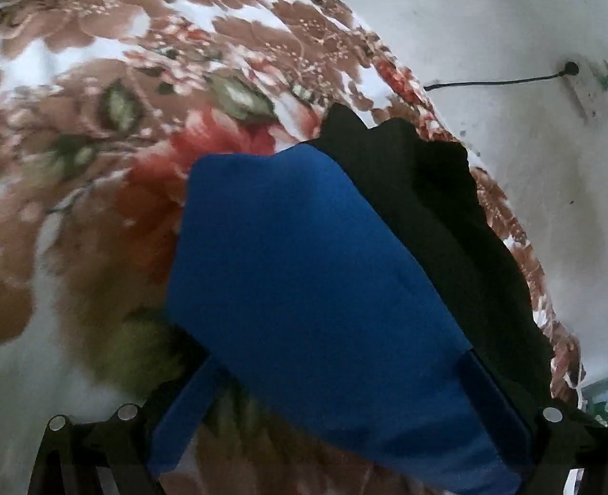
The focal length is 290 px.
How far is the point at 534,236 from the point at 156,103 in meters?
0.874

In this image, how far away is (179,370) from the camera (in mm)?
97

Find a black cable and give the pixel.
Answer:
(514,82)

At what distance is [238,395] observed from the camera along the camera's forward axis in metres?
0.106

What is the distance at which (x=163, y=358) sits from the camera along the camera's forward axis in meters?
0.095

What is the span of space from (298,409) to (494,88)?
0.744 m

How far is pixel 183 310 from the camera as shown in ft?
0.325

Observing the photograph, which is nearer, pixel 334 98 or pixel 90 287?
pixel 90 287

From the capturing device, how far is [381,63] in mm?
492

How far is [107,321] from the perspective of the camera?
87 mm

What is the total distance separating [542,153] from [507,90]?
0.184 m

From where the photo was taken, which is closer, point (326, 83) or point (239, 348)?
point (239, 348)

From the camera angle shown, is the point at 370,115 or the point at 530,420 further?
the point at 370,115

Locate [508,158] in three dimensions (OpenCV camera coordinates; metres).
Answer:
(0.501, -0.235, 0.575)

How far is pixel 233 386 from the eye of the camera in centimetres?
10.7

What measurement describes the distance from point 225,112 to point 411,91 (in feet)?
1.684

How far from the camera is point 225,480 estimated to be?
82mm

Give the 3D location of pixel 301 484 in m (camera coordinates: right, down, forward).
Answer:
(-0.004, 0.104, 0.099)
